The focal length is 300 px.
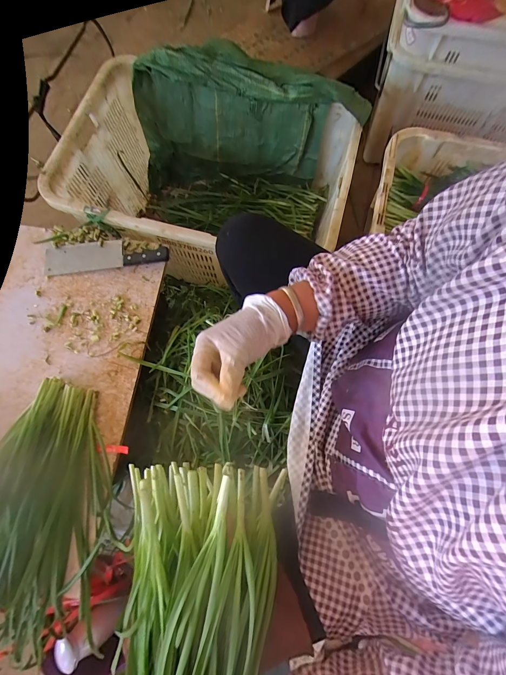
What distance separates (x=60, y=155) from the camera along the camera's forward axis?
2.162 feet

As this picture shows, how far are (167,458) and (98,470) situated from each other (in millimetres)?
139

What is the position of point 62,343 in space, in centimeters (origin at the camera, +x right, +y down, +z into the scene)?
(-38.1, 1.1, 61.2)

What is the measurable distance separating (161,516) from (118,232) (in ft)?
2.013

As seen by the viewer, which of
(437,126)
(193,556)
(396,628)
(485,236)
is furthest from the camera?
(437,126)

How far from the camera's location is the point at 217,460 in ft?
1.947

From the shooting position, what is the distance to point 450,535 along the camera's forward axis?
22.1 cm

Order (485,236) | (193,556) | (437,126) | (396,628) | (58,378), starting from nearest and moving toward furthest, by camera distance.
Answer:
(485,236) → (193,556) → (396,628) → (58,378) → (437,126)

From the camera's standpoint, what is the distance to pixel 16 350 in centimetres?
60.6

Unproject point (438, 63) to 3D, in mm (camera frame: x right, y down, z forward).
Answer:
(465, -686, 763)

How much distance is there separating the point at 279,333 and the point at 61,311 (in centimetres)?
50.5

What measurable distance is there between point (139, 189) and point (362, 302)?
0.853 m

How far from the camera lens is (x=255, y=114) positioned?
72.3 centimetres

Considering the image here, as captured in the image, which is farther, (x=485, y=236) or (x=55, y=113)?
(x=55, y=113)

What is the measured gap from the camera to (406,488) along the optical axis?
0.758 ft

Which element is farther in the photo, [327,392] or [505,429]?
[327,392]

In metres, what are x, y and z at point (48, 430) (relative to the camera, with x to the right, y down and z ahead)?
(-0.361, 0.165, 0.539)

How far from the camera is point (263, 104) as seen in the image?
0.687 metres

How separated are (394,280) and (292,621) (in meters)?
0.414

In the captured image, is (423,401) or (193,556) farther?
(193,556)

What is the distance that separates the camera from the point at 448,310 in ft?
0.849

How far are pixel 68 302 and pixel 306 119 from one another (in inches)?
26.74

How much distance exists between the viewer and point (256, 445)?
589mm
